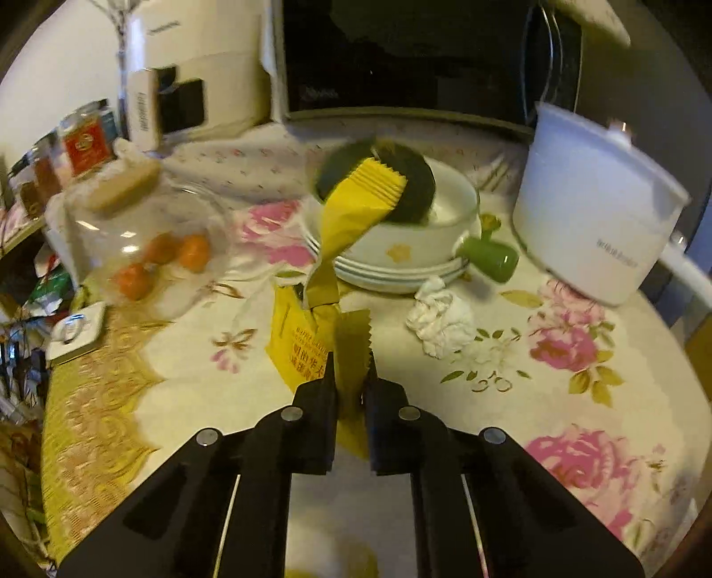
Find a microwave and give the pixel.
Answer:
(401, 58)

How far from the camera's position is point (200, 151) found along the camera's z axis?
0.970ft

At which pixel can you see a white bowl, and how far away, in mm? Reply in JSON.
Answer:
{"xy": [449, 222], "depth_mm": 185}

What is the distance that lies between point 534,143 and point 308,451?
1.183 feet

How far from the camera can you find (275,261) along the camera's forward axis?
0.270 m

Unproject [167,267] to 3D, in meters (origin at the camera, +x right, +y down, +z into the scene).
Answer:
(-0.206, -0.030, 0.260)

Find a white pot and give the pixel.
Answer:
(591,213)

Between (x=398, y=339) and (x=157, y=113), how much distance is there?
393mm

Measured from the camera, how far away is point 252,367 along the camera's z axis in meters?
0.189

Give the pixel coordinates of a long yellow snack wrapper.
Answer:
[345, 213]

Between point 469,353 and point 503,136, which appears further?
point 503,136

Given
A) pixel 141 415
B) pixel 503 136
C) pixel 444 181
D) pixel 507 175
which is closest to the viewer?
pixel 141 415

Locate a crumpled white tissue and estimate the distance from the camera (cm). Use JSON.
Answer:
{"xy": [440, 320], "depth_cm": 18.4}

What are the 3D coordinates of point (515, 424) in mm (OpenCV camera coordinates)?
(117, 93, 153)

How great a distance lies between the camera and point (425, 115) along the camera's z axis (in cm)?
28.5

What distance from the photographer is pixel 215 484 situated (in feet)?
0.161

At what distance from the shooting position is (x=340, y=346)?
0.302 ft

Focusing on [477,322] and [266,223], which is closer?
[477,322]

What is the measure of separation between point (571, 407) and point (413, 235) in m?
0.191

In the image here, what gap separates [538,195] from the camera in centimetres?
23.9

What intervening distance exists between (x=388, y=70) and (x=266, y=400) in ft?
1.133

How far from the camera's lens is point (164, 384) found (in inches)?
6.74
